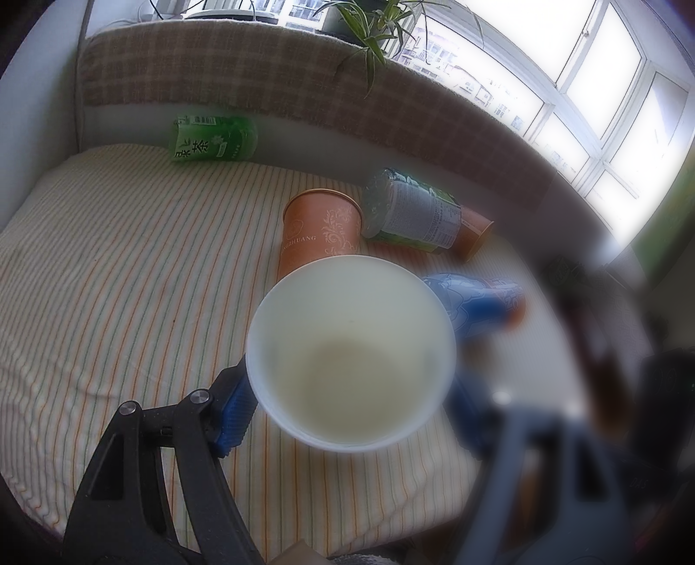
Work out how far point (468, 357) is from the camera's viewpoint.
0.243 m
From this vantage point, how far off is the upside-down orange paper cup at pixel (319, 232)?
0.187 m
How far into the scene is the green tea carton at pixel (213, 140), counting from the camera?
0.270 m
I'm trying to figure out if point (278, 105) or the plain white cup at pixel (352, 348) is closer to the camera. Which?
The plain white cup at pixel (352, 348)
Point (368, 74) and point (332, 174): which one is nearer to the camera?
Point (368, 74)
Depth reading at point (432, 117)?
0.343 m
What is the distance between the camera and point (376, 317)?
0.123 m
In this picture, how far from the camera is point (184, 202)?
0.235 m
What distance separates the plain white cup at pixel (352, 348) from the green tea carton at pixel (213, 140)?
0.299 m
